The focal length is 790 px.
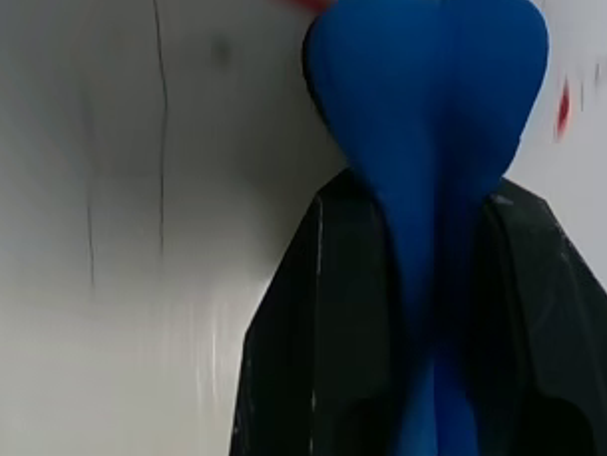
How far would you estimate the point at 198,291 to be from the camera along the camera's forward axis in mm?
135

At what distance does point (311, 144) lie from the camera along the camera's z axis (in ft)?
0.423

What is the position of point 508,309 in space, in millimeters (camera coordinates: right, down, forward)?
(23, 9, 89)

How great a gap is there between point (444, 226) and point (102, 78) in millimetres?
55

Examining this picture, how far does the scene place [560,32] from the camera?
12.8cm

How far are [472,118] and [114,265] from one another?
6.2 centimetres

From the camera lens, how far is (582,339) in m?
0.085

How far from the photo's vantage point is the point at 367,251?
0.097 m

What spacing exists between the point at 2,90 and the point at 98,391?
0.053 meters

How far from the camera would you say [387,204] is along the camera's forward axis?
10.7cm

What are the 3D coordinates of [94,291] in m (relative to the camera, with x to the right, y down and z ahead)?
(-0.034, 0.010, 0.131)

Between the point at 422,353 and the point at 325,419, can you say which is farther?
the point at 422,353

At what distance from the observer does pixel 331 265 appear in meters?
0.095

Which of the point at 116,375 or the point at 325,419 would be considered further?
the point at 116,375

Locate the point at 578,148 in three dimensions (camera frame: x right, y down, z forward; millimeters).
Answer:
(49, -14, 137)

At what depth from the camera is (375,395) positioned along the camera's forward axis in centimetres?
8.0

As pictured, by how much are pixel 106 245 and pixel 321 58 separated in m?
0.048

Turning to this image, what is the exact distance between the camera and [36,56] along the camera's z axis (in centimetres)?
11.6

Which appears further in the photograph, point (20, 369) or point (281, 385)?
point (20, 369)

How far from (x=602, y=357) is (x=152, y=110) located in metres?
0.074
